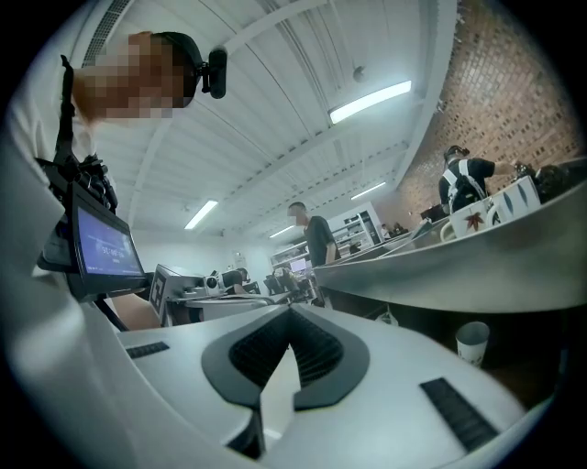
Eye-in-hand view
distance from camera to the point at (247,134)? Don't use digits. one hundred forty-two centimetres
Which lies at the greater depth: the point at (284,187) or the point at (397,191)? the point at (397,191)
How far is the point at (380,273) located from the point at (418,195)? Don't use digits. three hundred fifty-one centimetres
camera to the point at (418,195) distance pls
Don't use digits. two hundred thirty-six centimetres
